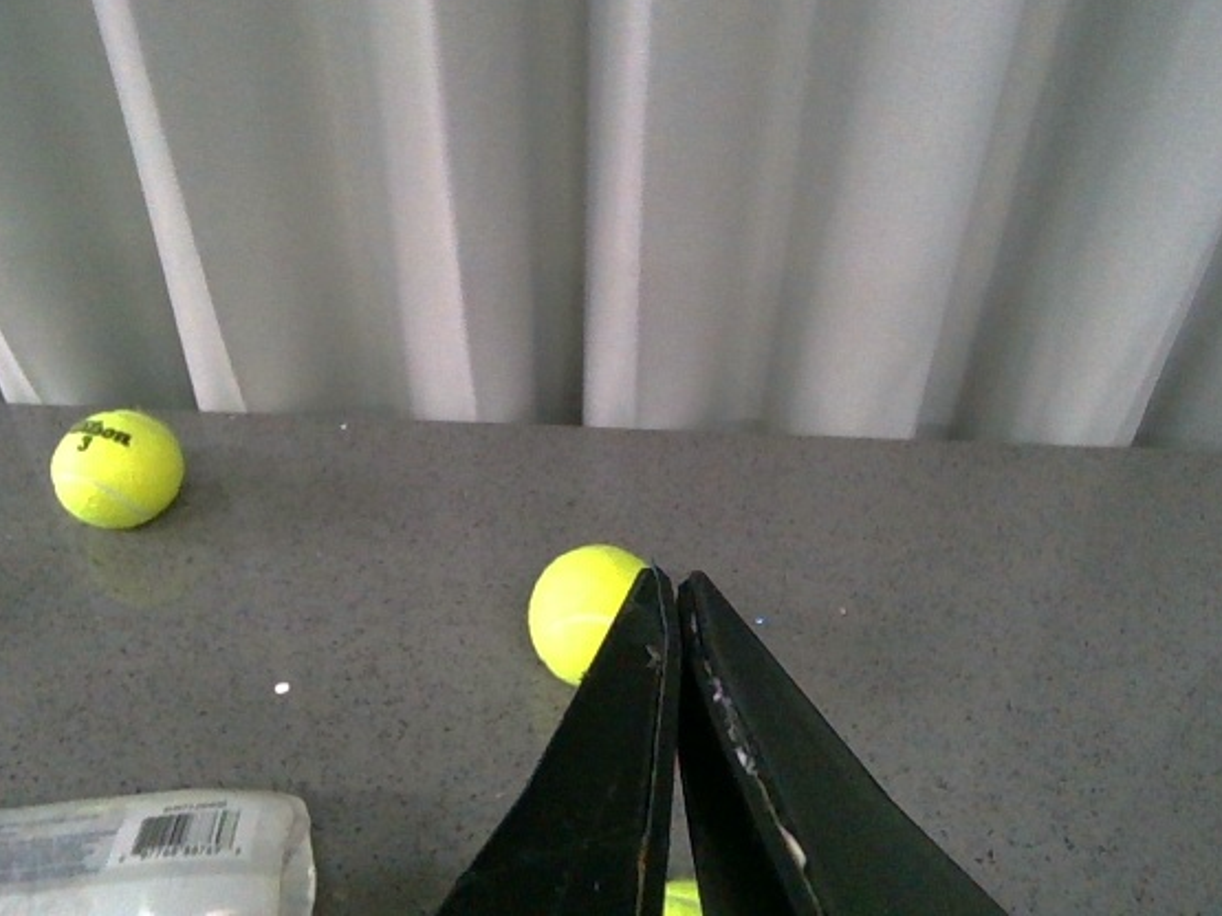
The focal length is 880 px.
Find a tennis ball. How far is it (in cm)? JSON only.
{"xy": [119, 463], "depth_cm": 49.5}
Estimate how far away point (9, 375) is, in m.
0.629
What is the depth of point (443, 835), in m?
0.365
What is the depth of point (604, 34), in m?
0.488
